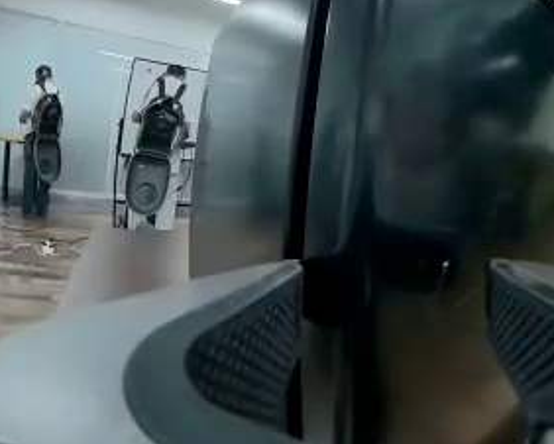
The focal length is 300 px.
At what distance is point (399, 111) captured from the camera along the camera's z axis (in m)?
0.08

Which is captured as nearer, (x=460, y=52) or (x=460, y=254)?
(x=460, y=52)

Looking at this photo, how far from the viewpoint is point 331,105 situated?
0.09 metres

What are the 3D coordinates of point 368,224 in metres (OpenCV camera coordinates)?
(0.025, 0.002, 0.085)

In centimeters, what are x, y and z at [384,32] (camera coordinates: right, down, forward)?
(2.8, -5.4, 7.0)

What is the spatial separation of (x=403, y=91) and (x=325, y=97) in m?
0.03

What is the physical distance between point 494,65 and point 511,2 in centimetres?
3.4

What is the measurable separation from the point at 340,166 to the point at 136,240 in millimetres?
1121

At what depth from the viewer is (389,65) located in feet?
0.24

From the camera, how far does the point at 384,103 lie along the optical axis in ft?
0.25

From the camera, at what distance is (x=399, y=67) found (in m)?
0.07

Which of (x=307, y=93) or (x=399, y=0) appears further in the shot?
(x=307, y=93)

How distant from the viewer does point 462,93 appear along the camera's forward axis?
80 millimetres

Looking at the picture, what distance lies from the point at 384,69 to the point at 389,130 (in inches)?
0.73

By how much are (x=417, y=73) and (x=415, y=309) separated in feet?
0.26

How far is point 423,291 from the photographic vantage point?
0.10 m

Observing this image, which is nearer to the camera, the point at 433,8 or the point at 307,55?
the point at 433,8

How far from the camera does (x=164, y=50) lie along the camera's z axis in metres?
4.39

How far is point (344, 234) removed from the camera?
8.8 cm

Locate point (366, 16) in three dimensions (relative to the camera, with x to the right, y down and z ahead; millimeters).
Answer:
(22, -59, 71)
